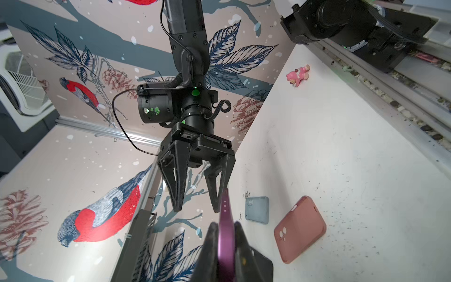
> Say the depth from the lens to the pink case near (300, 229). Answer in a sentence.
Looking through the camera, the pink case near (300, 229) is about 350 mm away.
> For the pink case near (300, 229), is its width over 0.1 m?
nope
